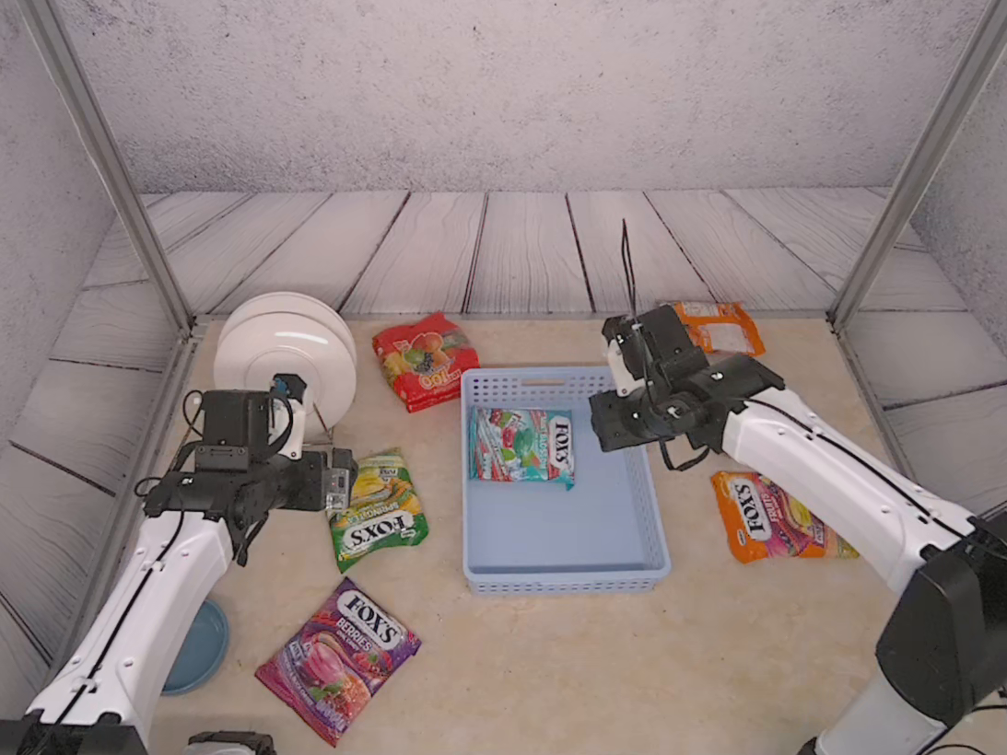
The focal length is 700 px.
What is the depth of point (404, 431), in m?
1.079
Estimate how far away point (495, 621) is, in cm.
88.9
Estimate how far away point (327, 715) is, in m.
0.794
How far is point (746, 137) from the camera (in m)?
1.005
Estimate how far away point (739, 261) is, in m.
1.182
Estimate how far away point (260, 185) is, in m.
1.070
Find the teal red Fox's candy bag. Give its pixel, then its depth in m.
(516, 447), 1.033 m
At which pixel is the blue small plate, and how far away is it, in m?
(205, 637), 0.865 m
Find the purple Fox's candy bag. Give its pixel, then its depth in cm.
(324, 672), 82.4 cm
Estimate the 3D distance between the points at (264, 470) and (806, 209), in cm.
91.6
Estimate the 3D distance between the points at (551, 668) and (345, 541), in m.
0.313
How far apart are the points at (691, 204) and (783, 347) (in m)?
0.314
